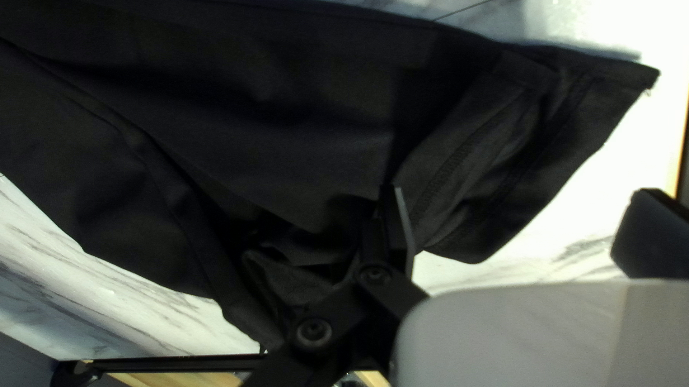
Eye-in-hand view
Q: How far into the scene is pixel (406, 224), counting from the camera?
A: 12.1cm.
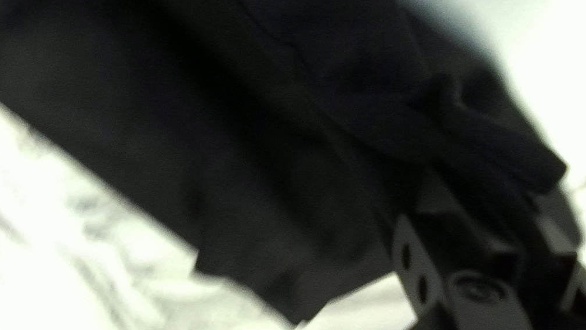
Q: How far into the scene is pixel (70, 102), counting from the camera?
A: 25.1cm.
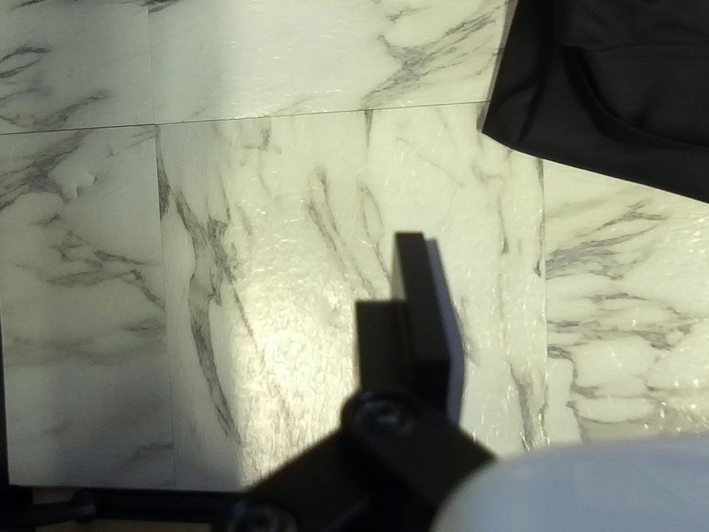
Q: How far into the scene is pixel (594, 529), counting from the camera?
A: 7.0cm.
